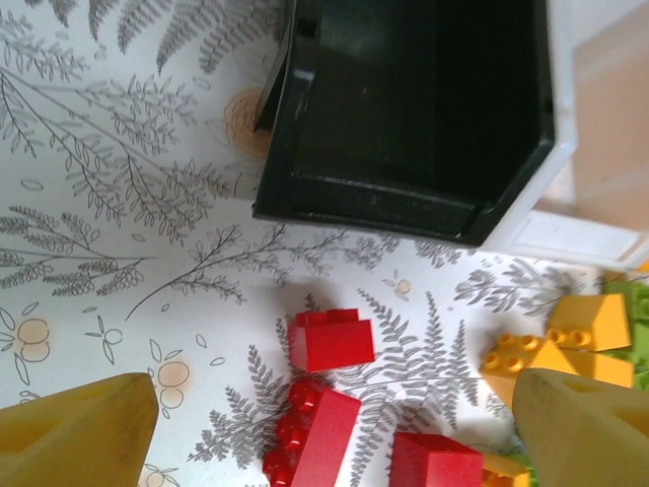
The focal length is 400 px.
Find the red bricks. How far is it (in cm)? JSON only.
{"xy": [330, 340], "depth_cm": 17.1}
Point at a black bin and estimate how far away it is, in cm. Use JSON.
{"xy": [406, 112], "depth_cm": 23.8}
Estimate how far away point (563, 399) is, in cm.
7.5
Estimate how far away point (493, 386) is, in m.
0.229
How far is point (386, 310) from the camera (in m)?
0.216
